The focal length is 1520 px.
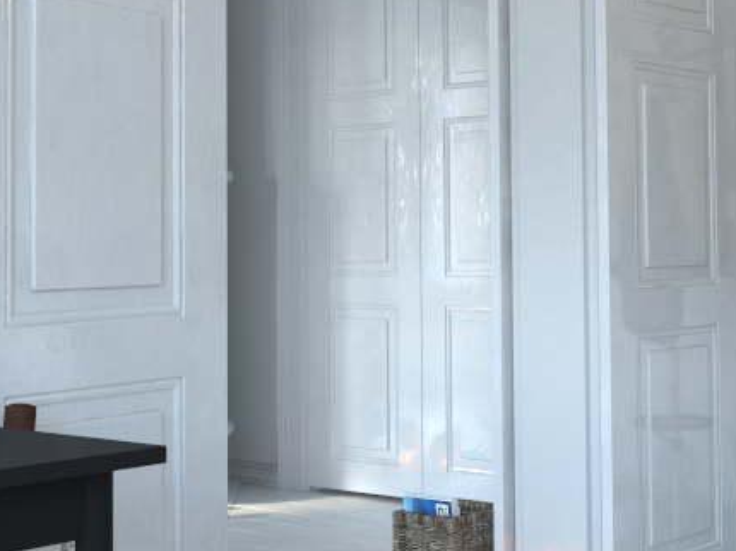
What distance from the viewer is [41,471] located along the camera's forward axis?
6.02 feet

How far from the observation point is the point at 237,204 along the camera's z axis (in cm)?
671

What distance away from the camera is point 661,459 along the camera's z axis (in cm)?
405

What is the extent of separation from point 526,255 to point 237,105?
2.90 m

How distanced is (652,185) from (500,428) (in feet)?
2.55

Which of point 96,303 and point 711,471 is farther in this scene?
point 711,471

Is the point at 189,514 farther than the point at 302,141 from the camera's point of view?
No

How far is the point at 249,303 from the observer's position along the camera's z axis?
263 inches

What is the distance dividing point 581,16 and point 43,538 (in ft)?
8.04

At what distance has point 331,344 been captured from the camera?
6.25m

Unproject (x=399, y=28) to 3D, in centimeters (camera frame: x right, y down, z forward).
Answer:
(12, -97, 595)

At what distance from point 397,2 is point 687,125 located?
81.7 inches

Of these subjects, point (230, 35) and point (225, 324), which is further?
point (230, 35)

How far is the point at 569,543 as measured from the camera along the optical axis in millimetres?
3999

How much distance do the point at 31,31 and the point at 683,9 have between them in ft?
7.11

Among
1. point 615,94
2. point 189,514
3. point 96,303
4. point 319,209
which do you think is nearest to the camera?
point 96,303

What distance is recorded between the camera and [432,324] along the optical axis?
5871mm

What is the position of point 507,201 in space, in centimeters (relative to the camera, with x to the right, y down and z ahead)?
(38, -20, 414)

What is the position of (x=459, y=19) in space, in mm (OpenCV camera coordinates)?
(347, -975, 5739)

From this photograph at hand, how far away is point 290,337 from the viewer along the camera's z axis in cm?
641

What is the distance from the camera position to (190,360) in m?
2.88

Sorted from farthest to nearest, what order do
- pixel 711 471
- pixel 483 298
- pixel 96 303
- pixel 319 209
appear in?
pixel 319 209 > pixel 483 298 > pixel 711 471 > pixel 96 303

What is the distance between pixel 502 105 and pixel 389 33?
1.97 metres
